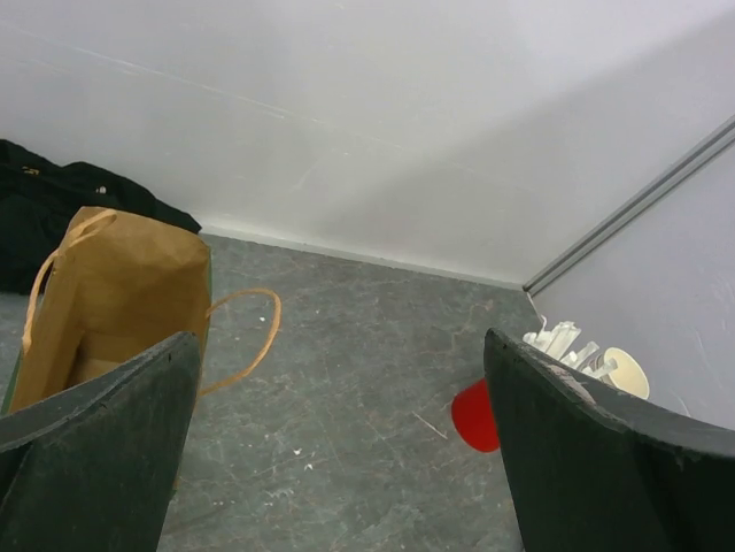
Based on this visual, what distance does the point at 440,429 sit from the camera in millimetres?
789

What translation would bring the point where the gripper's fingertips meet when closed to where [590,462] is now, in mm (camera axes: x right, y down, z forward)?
(47, 13, -63)

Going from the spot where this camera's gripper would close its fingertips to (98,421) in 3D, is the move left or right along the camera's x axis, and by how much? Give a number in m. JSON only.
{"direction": "left", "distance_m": 0.039}

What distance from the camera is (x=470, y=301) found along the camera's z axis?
1.015 meters

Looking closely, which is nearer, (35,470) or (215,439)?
(35,470)

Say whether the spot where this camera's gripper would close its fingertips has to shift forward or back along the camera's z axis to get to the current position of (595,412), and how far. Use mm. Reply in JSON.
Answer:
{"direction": "back", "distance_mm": 62}

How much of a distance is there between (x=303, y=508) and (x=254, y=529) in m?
0.068

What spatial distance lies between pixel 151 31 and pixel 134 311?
321mm

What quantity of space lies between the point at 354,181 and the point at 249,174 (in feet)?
0.546

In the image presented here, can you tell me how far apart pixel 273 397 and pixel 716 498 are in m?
0.661

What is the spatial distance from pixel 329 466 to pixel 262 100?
0.497 metres

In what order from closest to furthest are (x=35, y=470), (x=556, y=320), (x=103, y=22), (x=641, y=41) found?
(x=35, y=470) → (x=103, y=22) → (x=641, y=41) → (x=556, y=320)

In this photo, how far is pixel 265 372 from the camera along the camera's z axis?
0.698 metres

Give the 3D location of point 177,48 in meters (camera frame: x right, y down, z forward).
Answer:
(-0.227, -0.270, 0.580)

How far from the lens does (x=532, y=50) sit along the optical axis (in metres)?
0.680

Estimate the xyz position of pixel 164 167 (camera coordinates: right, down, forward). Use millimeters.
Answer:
(-296, -158, 709)

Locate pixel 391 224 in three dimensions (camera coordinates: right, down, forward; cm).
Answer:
(4.1, -9.3, 90.8)

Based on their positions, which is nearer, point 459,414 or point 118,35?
point 118,35

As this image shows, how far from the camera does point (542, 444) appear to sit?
10.5cm

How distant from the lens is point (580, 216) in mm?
998

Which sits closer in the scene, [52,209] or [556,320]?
[52,209]

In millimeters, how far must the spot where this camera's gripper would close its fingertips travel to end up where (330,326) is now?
658

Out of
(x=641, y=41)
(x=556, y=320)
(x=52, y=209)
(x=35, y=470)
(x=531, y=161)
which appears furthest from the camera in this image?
(x=556, y=320)

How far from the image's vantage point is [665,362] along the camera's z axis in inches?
35.38

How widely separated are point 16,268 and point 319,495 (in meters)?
0.464

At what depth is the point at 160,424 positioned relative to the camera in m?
0.114

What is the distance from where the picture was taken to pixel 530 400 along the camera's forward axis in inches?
4.43
